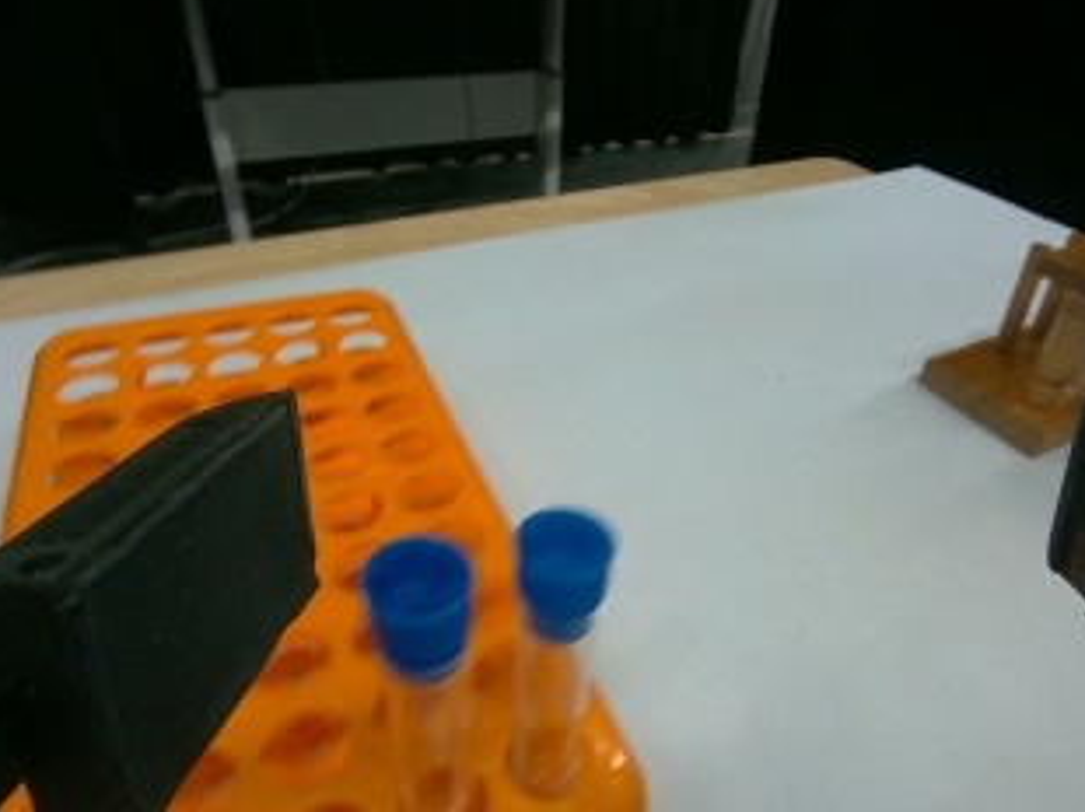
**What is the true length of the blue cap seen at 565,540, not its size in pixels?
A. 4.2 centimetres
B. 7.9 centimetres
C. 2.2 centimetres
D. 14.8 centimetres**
C.

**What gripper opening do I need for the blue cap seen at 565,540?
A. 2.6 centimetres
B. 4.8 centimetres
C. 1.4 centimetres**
C.

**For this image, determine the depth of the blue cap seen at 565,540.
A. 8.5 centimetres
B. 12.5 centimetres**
B.

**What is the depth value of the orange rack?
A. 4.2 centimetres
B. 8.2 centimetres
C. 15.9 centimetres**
C.

